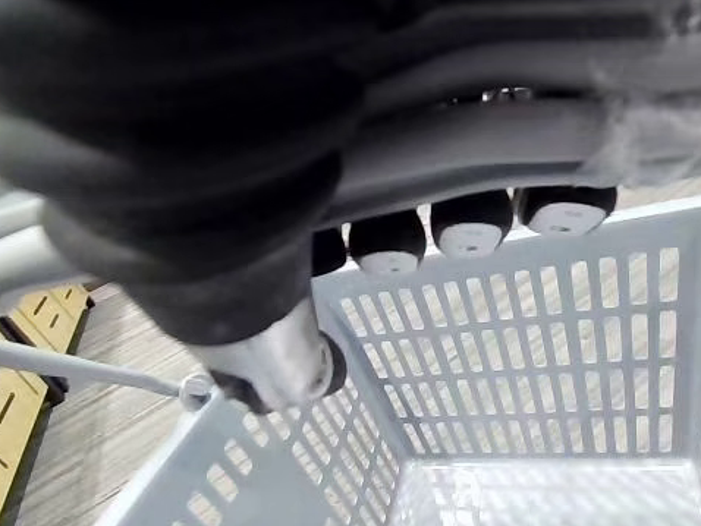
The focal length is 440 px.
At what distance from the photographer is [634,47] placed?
0.198 feet

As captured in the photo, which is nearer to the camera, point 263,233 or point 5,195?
point 263,233

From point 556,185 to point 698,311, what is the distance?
20.4 cm

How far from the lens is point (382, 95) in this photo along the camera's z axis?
2.56 inches

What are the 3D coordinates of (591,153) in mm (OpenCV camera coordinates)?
(38, -17, 67)

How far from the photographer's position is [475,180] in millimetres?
74

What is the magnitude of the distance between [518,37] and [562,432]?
31.4 centimetres

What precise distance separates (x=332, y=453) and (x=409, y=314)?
0.10 meters

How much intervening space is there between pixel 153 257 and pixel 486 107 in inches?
2.07

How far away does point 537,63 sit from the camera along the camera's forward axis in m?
0.06

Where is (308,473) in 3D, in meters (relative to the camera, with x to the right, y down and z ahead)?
(-0.025, 0.127, 0.269)

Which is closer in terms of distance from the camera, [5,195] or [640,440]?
[5,195]

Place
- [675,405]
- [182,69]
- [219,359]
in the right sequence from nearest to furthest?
[182,69], [219,359], [675,405]

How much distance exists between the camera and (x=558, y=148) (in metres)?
0.07

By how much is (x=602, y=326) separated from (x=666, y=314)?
0.04 meters

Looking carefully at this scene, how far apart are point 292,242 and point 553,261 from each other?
8.18 inches

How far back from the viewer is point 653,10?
0.06 metres

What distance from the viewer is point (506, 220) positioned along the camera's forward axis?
9.1cm

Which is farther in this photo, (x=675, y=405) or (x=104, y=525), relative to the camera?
(x=675, y=405)

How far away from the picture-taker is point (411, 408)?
33.2 centimetres

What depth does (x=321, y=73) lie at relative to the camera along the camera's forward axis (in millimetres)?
57

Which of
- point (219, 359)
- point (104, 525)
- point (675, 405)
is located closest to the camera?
point (219, 359)

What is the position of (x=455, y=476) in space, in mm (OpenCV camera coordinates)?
(79, 161, 330)
